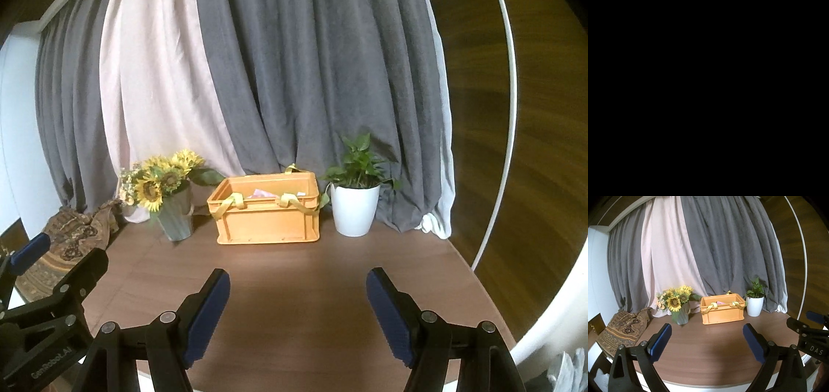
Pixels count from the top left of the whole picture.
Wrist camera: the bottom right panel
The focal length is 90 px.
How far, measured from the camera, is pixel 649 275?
2.145ft

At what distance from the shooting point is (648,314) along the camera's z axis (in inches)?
28.44

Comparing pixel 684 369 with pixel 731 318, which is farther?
pixel 731 318

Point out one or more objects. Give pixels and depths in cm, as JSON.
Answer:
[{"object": "brown table", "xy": [708, 354], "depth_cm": 38.0}]

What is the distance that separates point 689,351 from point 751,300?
490 millimetres

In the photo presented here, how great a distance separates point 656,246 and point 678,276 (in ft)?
1.03

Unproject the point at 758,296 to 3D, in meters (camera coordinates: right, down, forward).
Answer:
(0.366, -0.018, 0.591)

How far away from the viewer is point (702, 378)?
0.856ft

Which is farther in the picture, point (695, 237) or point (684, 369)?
point (695, 237)

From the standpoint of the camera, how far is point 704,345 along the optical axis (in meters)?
0.43

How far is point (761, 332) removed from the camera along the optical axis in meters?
0.45

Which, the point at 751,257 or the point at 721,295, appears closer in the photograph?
the point at 751,257

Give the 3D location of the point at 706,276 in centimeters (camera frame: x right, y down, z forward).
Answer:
(-0.4, -16.4, 69.3)

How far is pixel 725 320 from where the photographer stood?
1.979 feet

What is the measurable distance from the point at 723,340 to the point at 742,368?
0.643 ft

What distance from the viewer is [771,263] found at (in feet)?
1.60

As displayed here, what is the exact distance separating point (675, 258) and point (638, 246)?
411 mm

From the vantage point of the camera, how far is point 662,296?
52.5 cm
